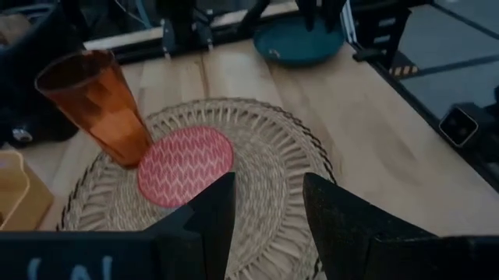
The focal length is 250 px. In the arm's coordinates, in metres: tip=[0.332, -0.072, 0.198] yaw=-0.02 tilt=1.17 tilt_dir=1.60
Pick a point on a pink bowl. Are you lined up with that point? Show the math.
Pink bowl: pixel (189, 159)
Going straight down, the gripper lands: below the image
Gap right in the image ≈ -0.104 m
Gap up in the image ≈ 0.150 m
Image right, in the arm's axes = (cos(yaw), sin(yaw)) = (cos(-0.02), sin(-0.02)) = (1.000, -0.020)
Image up, in the arm's axes = (-sin(yaw), cos(yaw)) = (0.020, 1.000)
Move = gap right × image right + gap up × image up = -0.104 × (1.000, -0.020) + 0.150 × (0.020, 1.000) = (-0.101, 0.152) m
Target = tip + move = (0.332, -0.072) + (-0.101, 0.152) = (0.231, 0.080) m
Distance to move = √((-0.101)² + 0.152²) = 0.182 m
Lined up (within 0.02 m)? 0.182 ≥ 0.02, so no
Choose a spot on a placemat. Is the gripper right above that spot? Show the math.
Placemat: pixel (279, 152)
Going straight down, the gripper lands: below the image
Gap right in the image ≈ 0.009 m
Gap up in the image ≈ 0.200 m
Image right, in the arm's axes = (cos(yaw), sin(yaw)) = (cos(-0.02), sin(-0.02)) = (1.000, -0.020)
Image up, in the arm's axes = (-sin(yaw), cos(yaw)) = (0.020, 1.000)
Move = gap right × image right + gap up × image up = 0.009 × (1.000, -0.020) + 0.200 × (0.020, 1.000) = (0.013, 0.200) m
Target = tip + move = (0.332, -0.072) + (0.013, 0.200) = (0.345, 0.128) m
Distance to move = √(0.013² + 0.200²) = 0.200 m
Lined up (within 0.02 m)? 0.200 ≥ 0.02, so no
